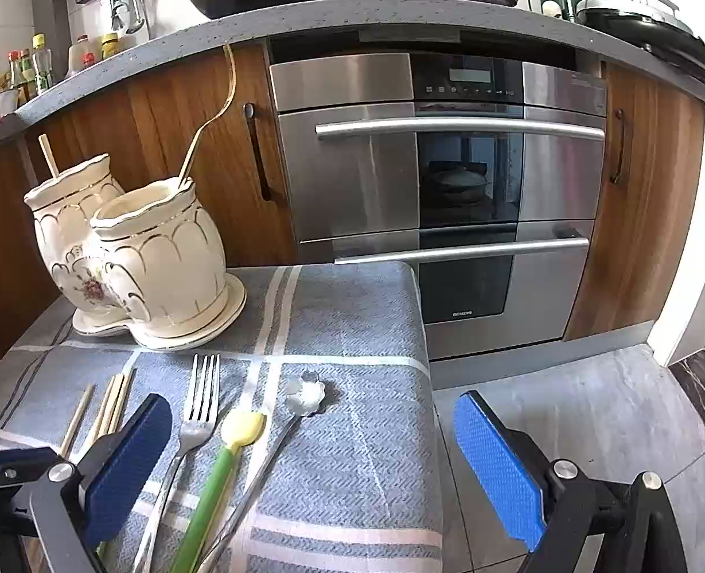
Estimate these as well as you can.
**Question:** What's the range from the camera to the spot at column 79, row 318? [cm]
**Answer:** 25.8 cm

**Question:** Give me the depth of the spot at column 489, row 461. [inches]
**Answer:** 3.4 in

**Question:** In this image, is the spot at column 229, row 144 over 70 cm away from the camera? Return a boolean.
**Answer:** false

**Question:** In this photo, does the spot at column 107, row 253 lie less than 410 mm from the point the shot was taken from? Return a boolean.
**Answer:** true

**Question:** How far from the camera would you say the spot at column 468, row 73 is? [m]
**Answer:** 0.444 m

